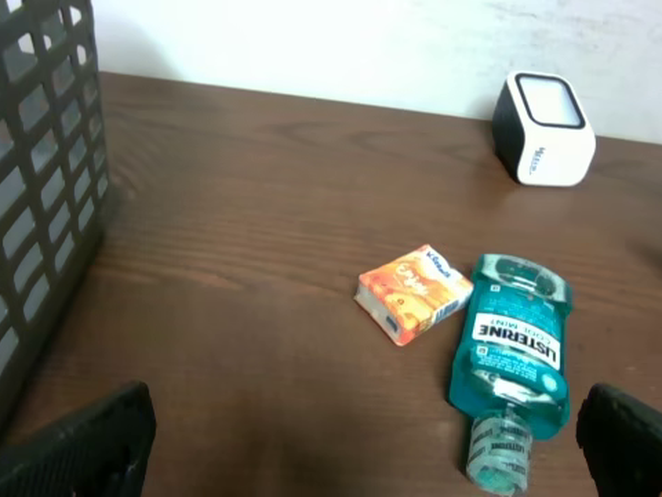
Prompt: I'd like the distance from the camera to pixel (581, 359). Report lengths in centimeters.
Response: Roughly 31.5 centimeters.

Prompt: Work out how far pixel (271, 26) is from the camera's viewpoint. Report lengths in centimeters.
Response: 54.3 centimeters or so.

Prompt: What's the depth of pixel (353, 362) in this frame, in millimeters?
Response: I'd say 295 millimeters.

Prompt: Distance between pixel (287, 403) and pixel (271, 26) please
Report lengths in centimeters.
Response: Just about 45.3 centimeters.

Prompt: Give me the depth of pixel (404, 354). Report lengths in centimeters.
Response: That's 30.4 centimeters.

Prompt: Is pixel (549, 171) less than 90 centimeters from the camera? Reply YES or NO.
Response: YES

